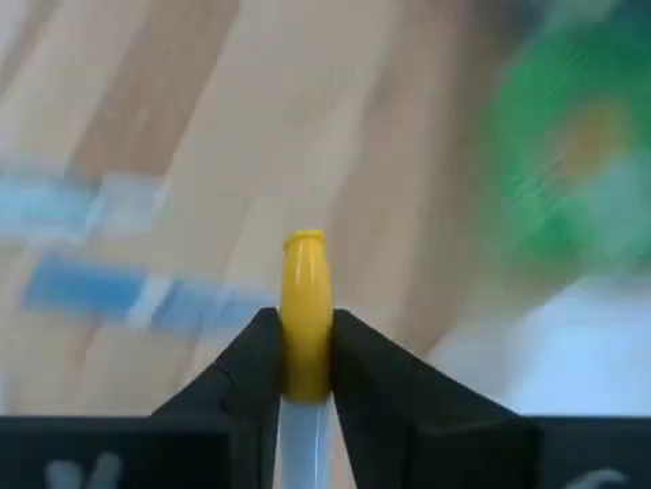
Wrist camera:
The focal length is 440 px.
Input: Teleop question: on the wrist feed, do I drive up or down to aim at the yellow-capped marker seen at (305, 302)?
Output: up
